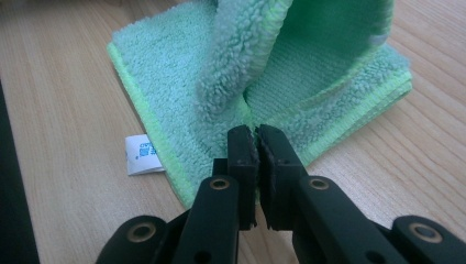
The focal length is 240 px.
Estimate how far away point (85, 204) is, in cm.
12.1
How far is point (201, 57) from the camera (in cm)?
12.7
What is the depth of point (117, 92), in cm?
15.0
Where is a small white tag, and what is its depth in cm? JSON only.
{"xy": [143, 162], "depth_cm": 12.4}
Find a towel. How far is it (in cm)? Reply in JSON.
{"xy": [287, 64], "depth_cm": 11.5}
